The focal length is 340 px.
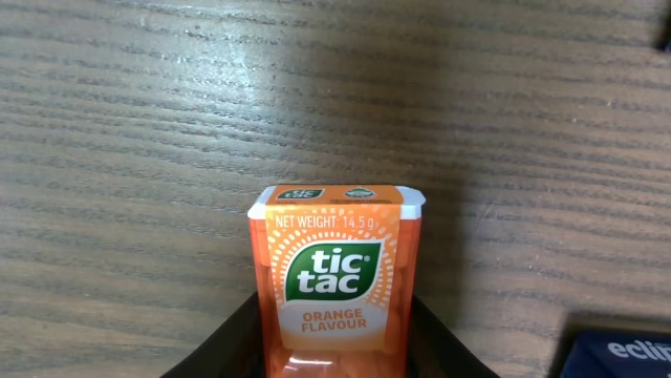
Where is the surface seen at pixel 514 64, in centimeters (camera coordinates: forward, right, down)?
(8.1, 4.5, -3.0)

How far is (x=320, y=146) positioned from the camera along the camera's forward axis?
8.5 centimetres

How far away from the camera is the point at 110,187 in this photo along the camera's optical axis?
0.287 ft

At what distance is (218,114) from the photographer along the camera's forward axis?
0.273 feet

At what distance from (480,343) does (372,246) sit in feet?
0.201

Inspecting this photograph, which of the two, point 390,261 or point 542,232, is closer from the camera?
point 390,261

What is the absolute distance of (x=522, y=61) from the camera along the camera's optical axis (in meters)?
0.080

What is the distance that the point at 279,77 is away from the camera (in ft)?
0.266

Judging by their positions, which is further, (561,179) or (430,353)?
(561,179)

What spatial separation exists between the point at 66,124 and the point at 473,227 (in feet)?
0.353

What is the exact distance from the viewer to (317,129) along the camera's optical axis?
3.32 inches

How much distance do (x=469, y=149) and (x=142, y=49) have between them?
0.083 metres

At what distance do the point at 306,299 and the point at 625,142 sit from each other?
0.089 m

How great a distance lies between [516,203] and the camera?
0.295 feet

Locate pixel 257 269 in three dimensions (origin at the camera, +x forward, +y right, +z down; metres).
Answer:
(0.072, -0.015, 0.017)

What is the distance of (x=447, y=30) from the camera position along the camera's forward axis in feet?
0.258

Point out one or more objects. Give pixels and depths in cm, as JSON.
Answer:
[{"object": "orange candy box", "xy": [336, 278], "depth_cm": 7.0}]
